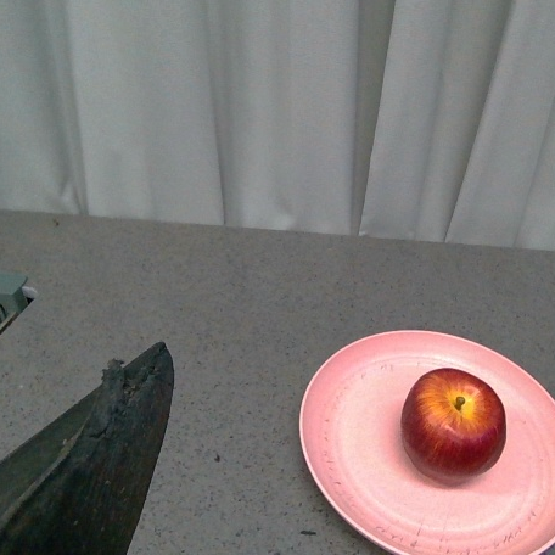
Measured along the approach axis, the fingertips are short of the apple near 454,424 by 6.4 in.
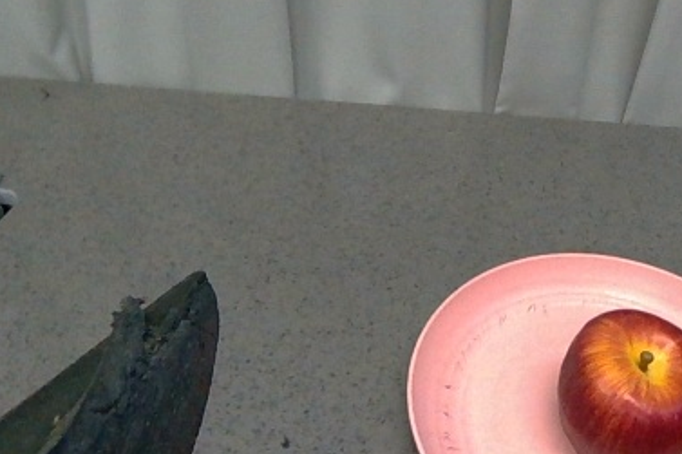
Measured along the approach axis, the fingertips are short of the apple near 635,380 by 6.7 in.
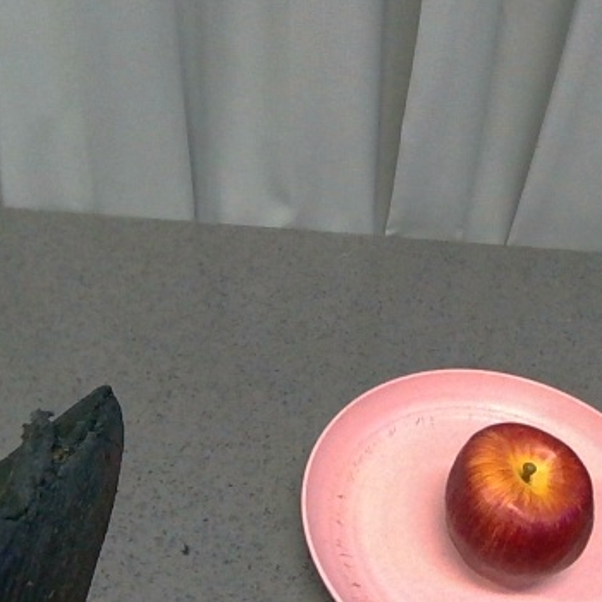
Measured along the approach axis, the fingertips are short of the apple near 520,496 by 6.5 in.
